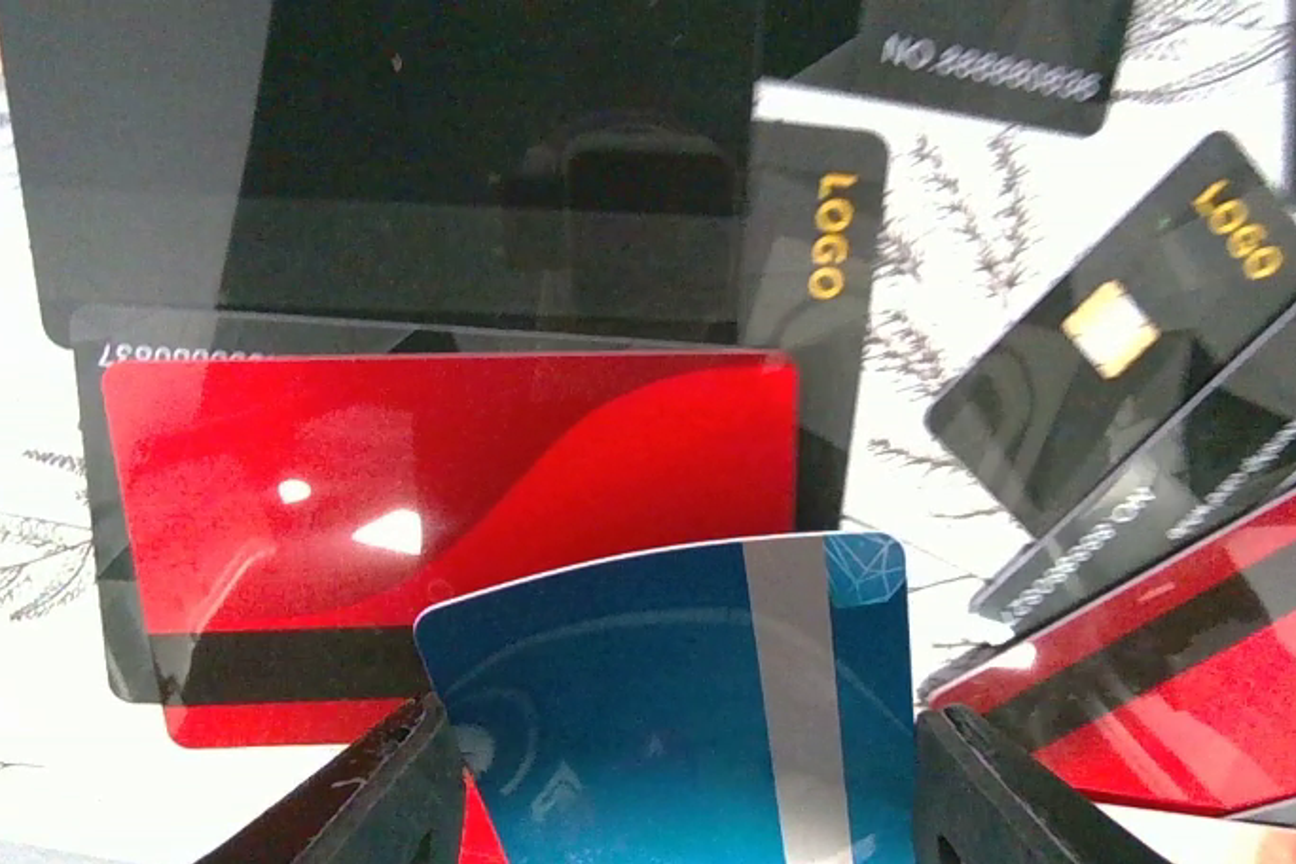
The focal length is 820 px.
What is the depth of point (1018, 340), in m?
0.108
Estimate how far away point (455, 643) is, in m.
0.092
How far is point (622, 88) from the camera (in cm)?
9.7
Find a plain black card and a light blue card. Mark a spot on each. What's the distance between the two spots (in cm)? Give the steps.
Plain black card: pixel (1204, 264), depth ≈ 10.8 cm
Light blue card: pixel (673, 683), depth ≈ 9.4 cm
Gap in the image plane ≈ 8.7 cm
Depth gap = 10.8 − 9.4 = 1.4 cm
Distance = √(gap in the image plane² + depth gap²) = √(8.7² + 1.4²) = 8.8 cm
